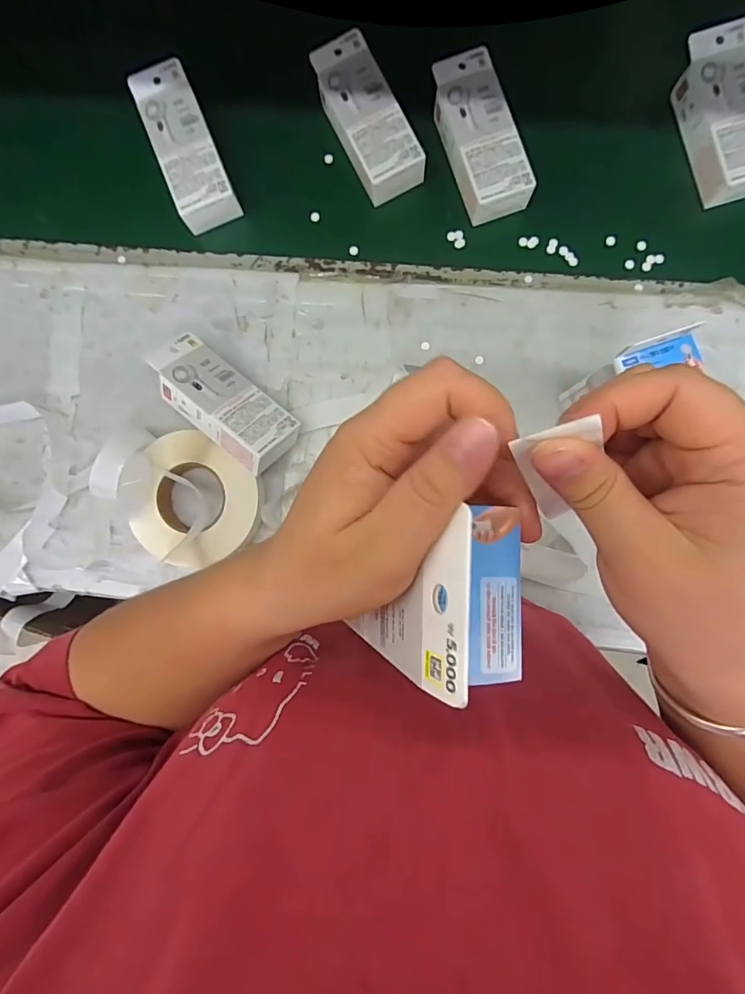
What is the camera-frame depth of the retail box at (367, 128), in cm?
56.6
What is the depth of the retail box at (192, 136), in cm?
57.3
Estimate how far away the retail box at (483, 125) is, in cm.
55.7
